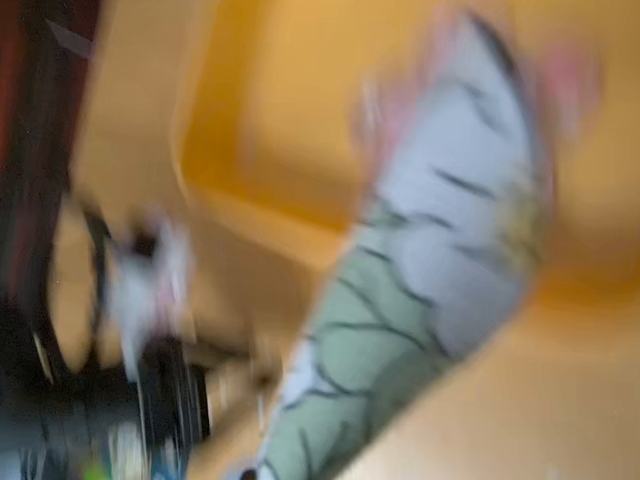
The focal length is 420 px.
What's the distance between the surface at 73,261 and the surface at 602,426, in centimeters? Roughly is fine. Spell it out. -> Sixty centimetres
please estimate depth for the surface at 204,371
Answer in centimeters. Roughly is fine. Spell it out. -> Twenty-six centimetres
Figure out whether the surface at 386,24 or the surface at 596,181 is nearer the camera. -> The surface at 596,181
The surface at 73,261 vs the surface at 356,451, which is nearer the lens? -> The surface at 356,451
